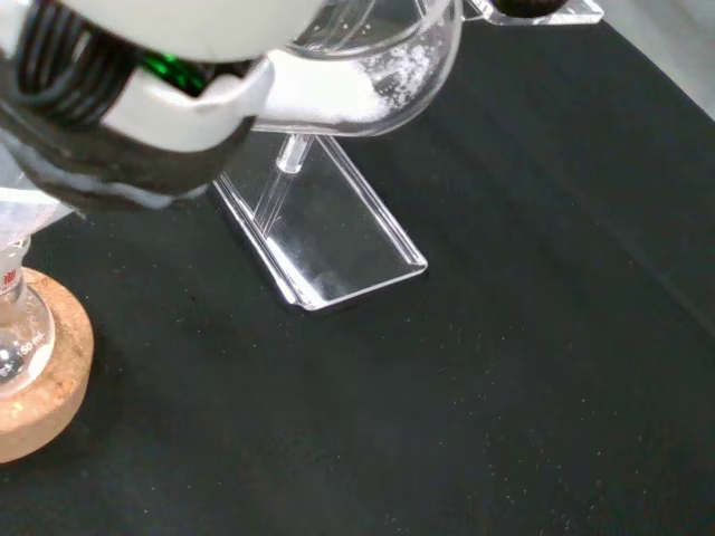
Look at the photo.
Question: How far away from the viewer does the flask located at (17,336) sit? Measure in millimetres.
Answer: Approximately 251 millimetres.

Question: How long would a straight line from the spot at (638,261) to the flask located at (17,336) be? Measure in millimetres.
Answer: Around 428 millimetres.

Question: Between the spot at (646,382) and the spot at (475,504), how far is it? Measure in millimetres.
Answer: My estimate is 168 millimetres.

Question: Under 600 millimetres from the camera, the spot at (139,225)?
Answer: yep

